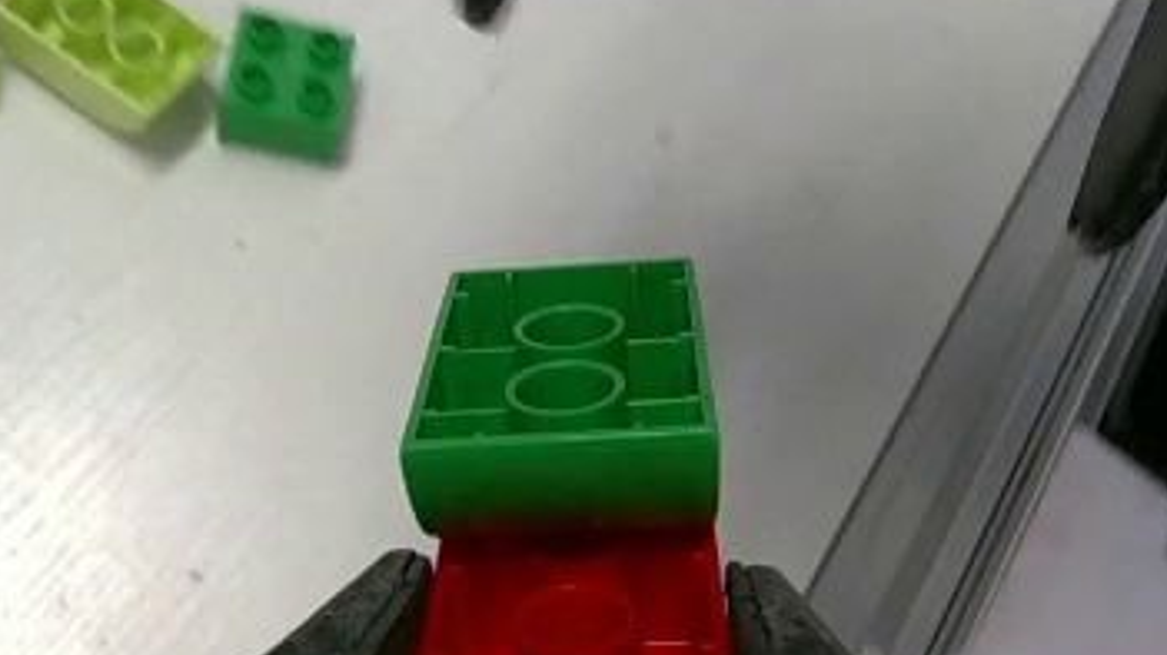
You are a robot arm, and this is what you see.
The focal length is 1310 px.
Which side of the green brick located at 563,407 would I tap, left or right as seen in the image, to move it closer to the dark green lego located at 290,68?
Right.
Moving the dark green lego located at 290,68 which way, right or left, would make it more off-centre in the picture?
Left.
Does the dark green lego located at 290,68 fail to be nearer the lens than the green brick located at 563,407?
Yes.
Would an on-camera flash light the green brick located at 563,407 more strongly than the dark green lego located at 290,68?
Yes.
